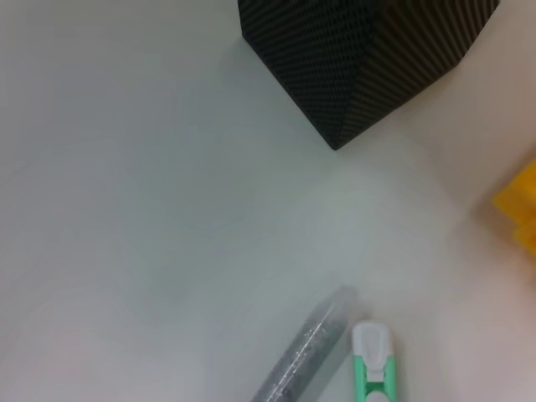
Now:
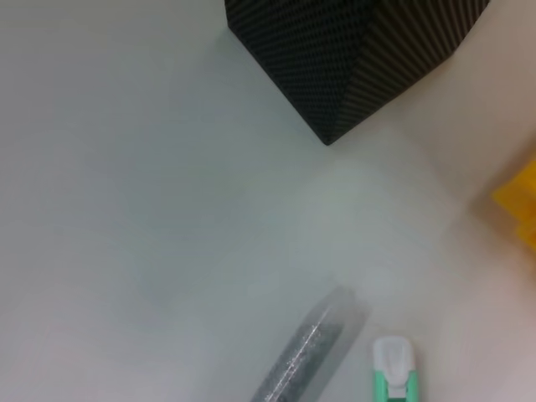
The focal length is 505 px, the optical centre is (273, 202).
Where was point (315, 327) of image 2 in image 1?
[319, 324]
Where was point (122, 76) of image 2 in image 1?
[141, 82]
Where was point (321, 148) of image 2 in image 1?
[329, 153]
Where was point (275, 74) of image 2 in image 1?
[285, 81]
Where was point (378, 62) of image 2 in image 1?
[382, 71]
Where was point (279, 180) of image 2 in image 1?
[288, 183]
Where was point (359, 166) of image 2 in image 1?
[365, 170]
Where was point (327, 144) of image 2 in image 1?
[335, 149]
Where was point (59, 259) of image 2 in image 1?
[78, 254]
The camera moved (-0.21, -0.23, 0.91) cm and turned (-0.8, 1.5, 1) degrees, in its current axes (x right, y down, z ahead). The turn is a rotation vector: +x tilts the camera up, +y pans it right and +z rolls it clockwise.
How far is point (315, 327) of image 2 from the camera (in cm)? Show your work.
Same point in image 1: (319, 324)
Lens distortion: small
Without the rotation = (319, 324) rotated by (0.8, -1.5, -1) degrees = (308, 316)
Shift in y = 316 - 327 = -11 px
Pixels from centre = 316 - 202 = 114 px
Depth = (focal length · move down - pixels from centre · move ahead) / shift = (505 · (-0.23) - 114 · 0.91) / (-11) = (-116.15 - 103.74) / (-11) = -219.89 / (-11) = 20.0 cm
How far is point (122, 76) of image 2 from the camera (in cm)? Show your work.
Same point in image 1: (141, 82)
Lens distortion: small
Without the rotation = (141, 82) rotated by (0.8, -1.5, -1) degrees = (124, 76)
Shift in x = 124 - 122 = 2 px, too small to triangulate
Depth by eye ≈ 22.3 cm
